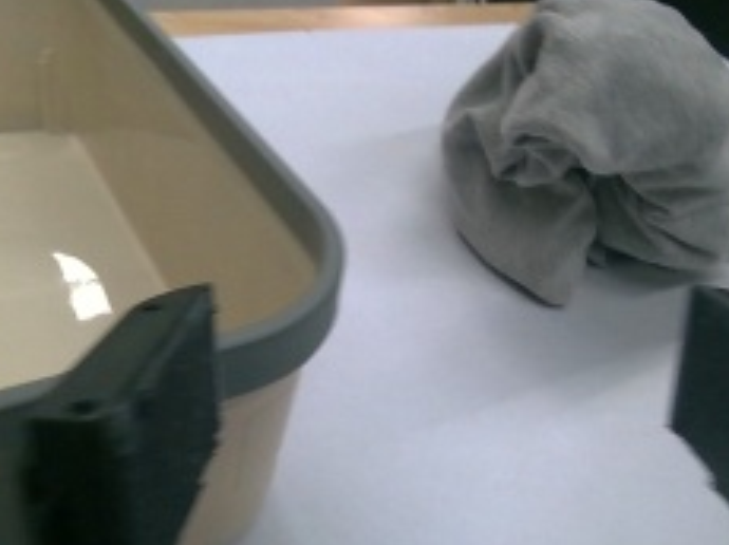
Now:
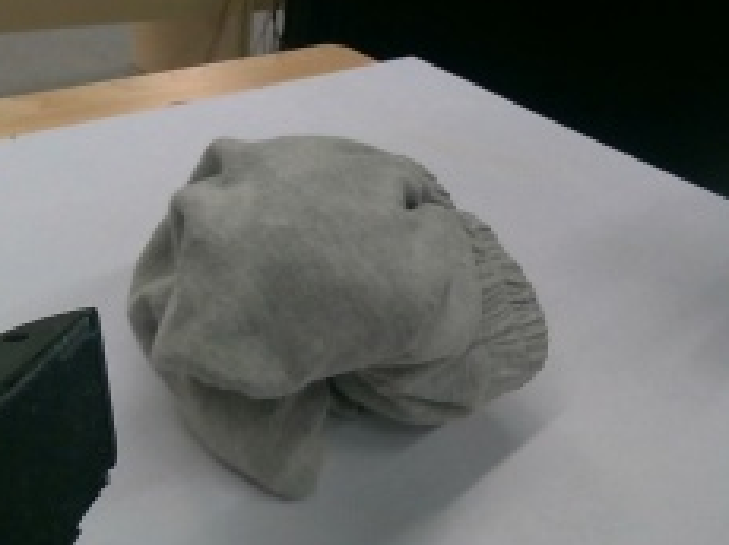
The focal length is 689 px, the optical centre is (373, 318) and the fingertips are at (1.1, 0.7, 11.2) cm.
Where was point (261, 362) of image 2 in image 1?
[595, 136]
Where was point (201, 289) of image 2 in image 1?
[560, 75]
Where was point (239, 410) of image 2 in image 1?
[524, 218]
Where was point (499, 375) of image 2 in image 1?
out of view
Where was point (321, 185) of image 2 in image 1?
[654, 17]
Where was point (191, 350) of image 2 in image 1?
[549, 115]
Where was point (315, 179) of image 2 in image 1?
[649, 12]
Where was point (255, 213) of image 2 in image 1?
[606, 26]
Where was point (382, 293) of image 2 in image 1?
[697, 100]
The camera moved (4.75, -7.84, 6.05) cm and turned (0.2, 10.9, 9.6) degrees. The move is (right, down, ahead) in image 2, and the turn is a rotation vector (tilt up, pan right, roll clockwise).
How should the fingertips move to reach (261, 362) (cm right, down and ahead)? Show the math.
In image 1: (595, 136)
Lens distortion: small
Corrected for the turn = (595, 136) rotated by (-0.2, -10.9, -9.6) degrees = (426, 123)
Parallax in y = 123 − 362 = -239 px
Pixels from centre = 123 − 318 = -195 px
Depth = (focal length × move down − pixels from centre × move ahead) / parallax = (689 × (-7.84) − (-195) × 6.05) / (-239) = (-5401.76 − (-1179.75)) / (-239) = -4222.01 / (-239) = 17.7 cm
Right of the camera = (x − centre x) × depth / focal length = (261 − 373) × 17.7 / 689 = -2.9 cm
Down from the camera = (y − centre y) × depth / focal length = (362 − 318) × 17.7 / 689 = 1.1 cm
From the fingertips = (right, down, depth) − fingertips = (-2.9, 1.1, 17.7) − (1.1, 0.7, 11.2) = (-4.0, 0.4, 6.5) cm
Would closing now pinch that exact spot? no
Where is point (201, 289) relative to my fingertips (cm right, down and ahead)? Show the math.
In image 1: (560, 75)
Lens distortion: small
Corrected for the turn = (560, 75) rotated by (-0.2, -10.9, -9.6) degrees = (384, 68)
Parallax in y = 68 − 289 = -221 px
Pixels from centre = 68 − 318 = -250 px
Depth = (focal length × move down − pixels from centre × move ahead) / parallax = (689 × (-7.84) − (-250) × 6.05) / (-221) = (-5401.76 − (-1512.5)) / (-221) = -3889.26 / (-221) = 17.6 cm
Right of the camera = (x − centre x) × depth / focal length = (201 − 373) × 17.6 / 689 = -4.4 cm
Down from the camera = (y − centre y) × depth / focal length = (289 − 318) × 17.6 / 689 = -0.7 cm
From the fingertips = (right, down, depth) − fingertips = (-4.4, -0.7, 17.6) − (1.1, 0.7, 11.2) = (-5.5, -1.4, 6.4) cm
Would closing now pinch that exact spot? no
